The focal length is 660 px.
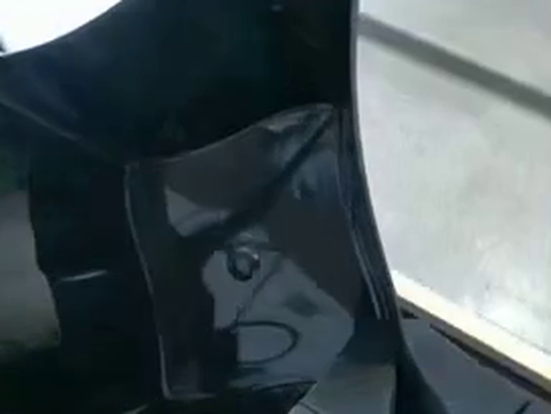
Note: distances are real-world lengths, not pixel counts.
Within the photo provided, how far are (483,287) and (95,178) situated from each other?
49.24 inches

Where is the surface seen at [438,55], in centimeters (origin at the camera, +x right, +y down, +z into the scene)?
(43.7, -40.2, 173.6)

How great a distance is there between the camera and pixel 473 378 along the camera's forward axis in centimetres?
7.9

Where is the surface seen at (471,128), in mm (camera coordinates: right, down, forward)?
(476, -191, 1567)

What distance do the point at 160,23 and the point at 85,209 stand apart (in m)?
0.046

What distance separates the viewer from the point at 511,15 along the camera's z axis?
72.00 inches

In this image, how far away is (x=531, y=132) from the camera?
1.547 meters

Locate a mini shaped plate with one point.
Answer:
(158, 229)

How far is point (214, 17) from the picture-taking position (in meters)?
0.121

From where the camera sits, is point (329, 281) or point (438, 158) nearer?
point (329, 281)

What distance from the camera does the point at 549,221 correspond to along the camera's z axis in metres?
1.388

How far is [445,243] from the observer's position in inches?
53.90

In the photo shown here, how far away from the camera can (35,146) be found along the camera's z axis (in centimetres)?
14.2

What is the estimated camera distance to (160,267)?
0.492ft

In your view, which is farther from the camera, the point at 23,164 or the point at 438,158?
the point at 438,158

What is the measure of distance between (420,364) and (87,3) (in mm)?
2015

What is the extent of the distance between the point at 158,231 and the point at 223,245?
0.052 ft

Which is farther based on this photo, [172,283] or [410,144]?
[410,144]
